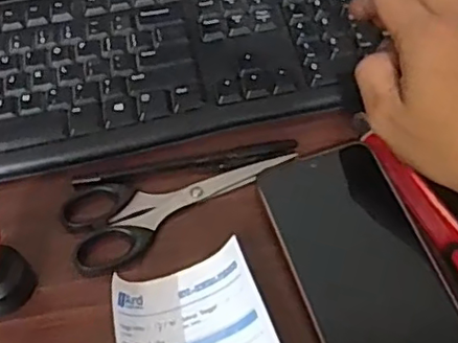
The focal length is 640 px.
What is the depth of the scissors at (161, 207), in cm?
40.7
